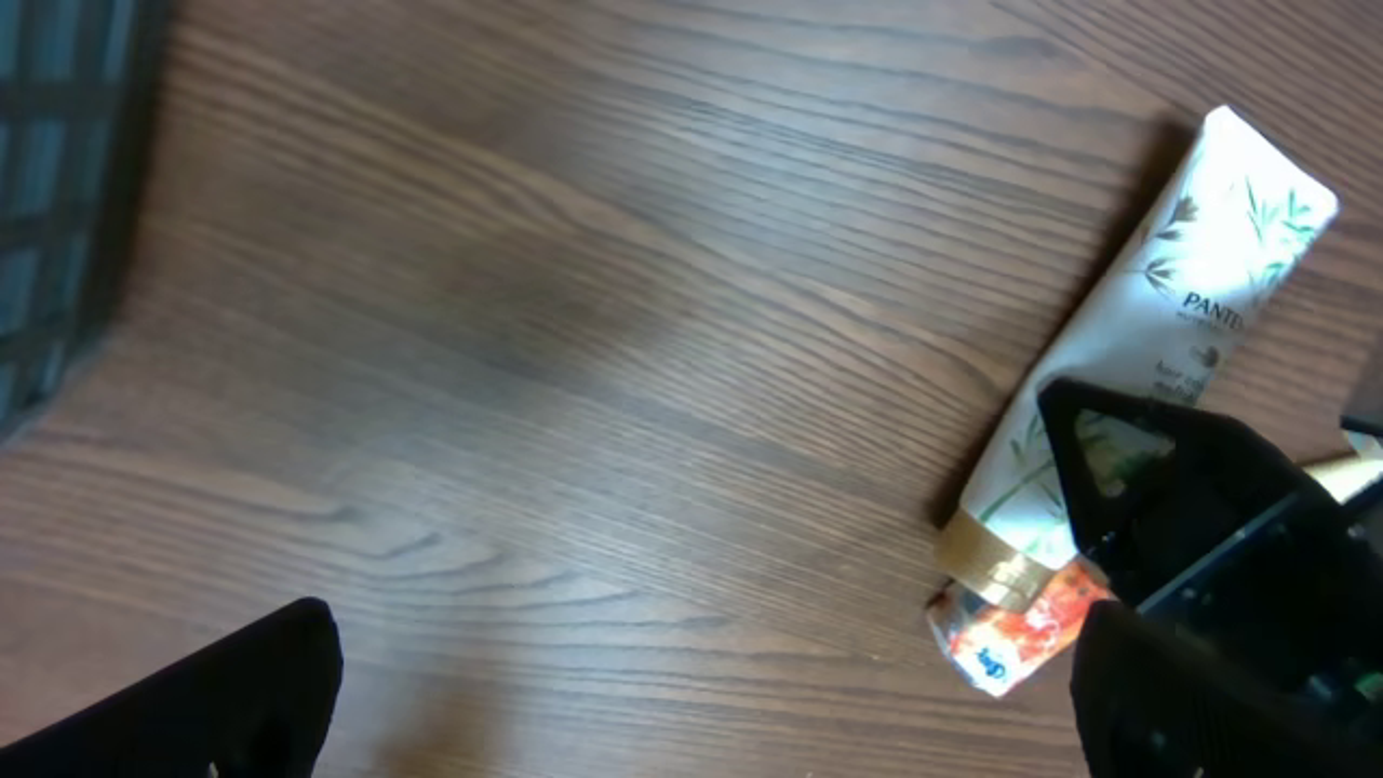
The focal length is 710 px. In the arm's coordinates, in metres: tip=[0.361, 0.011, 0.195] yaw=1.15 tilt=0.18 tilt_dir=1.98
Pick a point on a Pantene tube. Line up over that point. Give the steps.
Pantene tube: pixel (1155, 331)
Spot straight below the gripper: (630, 314)
Gap right in the image ≈ 0.208 m
Gap up in the image ≈ -0.002 m
Image right, in the arm's axes = (cos(yaw), sin(yaw)) = (cos(1.15), sin(1.15)) = (0.408, 0.913)
Image up, in the arm's axes = (-sin(yaw), cos(yaw)) = (-0.913, 0.408)
Move = gap right × image right + gap up × image up = 0.208 × (0.408, 0.913) + (-0.002) × (-0.913, 0.408) = (0.087, 0.189) m
New position = tip + move = (0.361, 0.011) + (0.087, 0.189) = (0.448, 0.200) m
Distance to move = √(0.087² + 0.189²) = 0.208 m
Lined up to begin with (within 0.02 m)? 0.208 ≥ 0.02, so no
